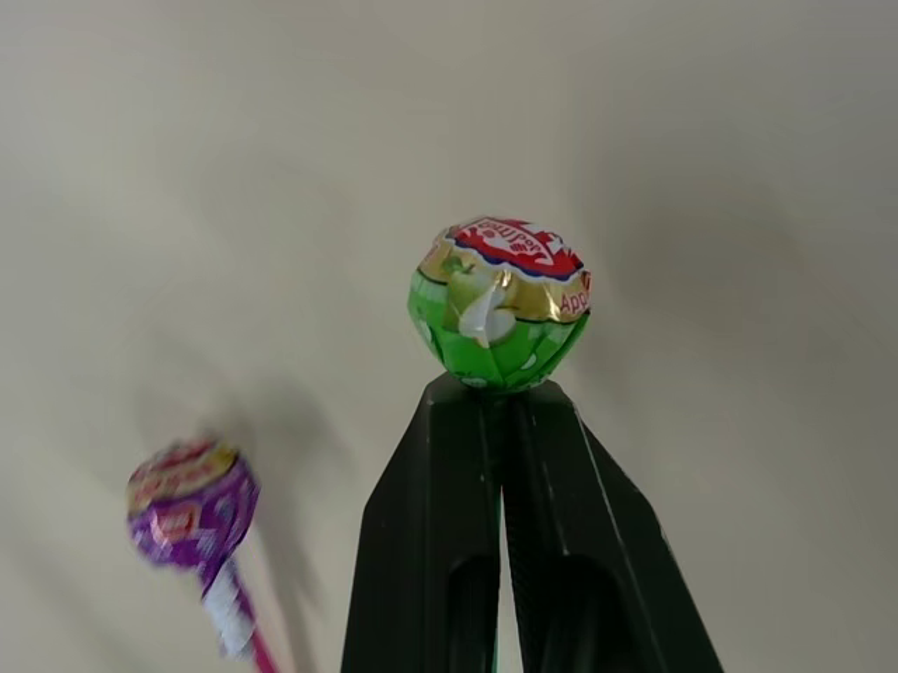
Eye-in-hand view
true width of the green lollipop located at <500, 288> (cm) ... 2.4
